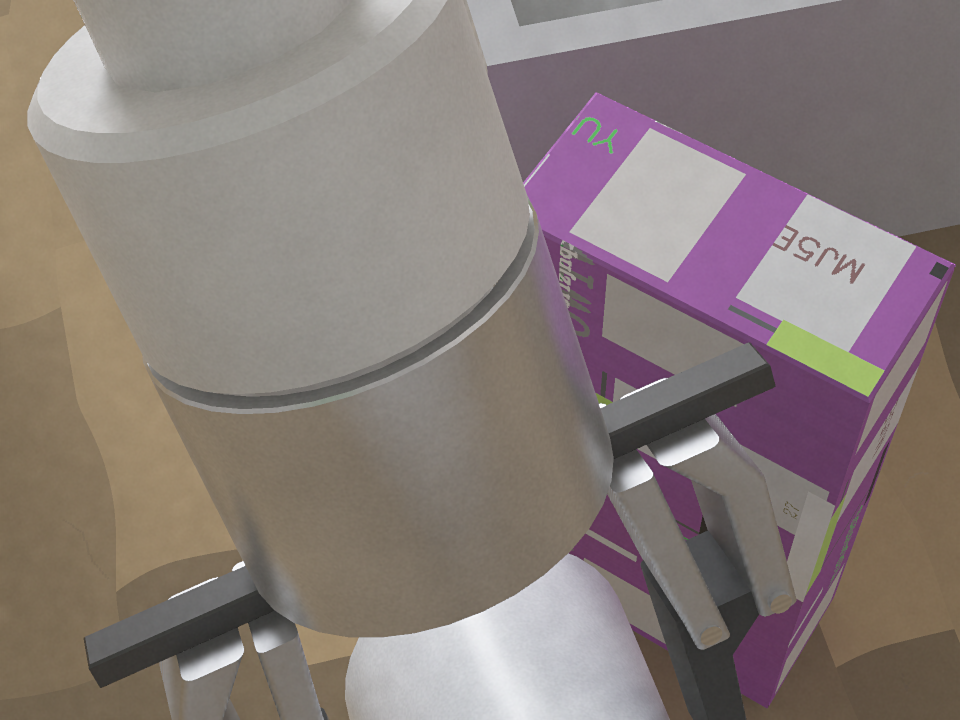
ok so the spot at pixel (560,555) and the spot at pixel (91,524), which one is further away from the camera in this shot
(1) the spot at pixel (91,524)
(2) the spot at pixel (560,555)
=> 1
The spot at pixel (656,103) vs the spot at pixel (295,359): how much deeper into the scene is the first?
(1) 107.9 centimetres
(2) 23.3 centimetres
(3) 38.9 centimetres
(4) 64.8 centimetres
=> 2
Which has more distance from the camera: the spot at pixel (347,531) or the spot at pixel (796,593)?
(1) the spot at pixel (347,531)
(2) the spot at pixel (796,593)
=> 2
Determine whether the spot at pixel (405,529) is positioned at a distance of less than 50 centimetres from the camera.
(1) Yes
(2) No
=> 1
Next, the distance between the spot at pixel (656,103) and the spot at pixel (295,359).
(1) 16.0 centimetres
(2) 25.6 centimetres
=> 2
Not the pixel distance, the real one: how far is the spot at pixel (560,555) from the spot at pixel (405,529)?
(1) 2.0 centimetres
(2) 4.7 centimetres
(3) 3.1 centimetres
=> 3
